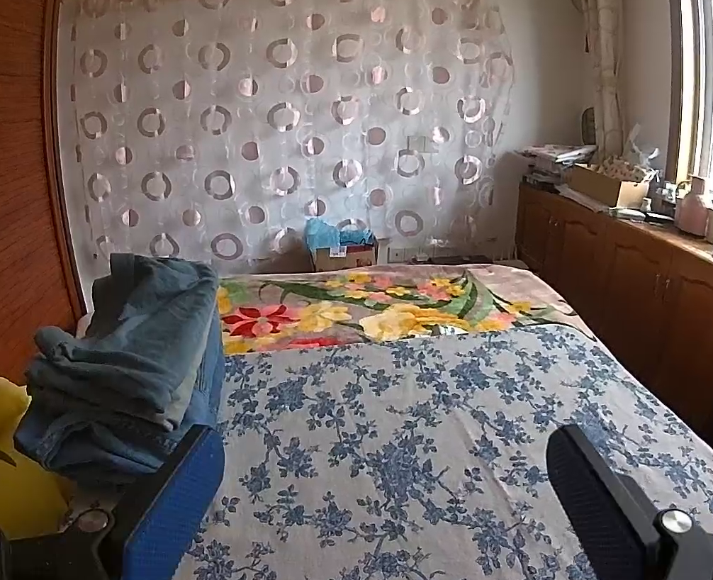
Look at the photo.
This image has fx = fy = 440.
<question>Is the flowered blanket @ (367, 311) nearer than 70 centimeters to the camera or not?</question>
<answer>No.</answer>
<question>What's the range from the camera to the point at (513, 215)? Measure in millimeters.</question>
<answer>Maybe 2297 millimeters.</answer>
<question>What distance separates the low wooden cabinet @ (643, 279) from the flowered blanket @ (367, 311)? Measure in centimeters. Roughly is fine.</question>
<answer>approx 111 centimeters</answer>
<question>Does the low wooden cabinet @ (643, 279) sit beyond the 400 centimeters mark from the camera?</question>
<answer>No.</answer>
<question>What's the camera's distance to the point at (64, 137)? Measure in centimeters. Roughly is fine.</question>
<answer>I'd say 175 centimeters.</answer>
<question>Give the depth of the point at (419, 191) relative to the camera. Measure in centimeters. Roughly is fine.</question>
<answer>Around 219 centimeters.</answer>
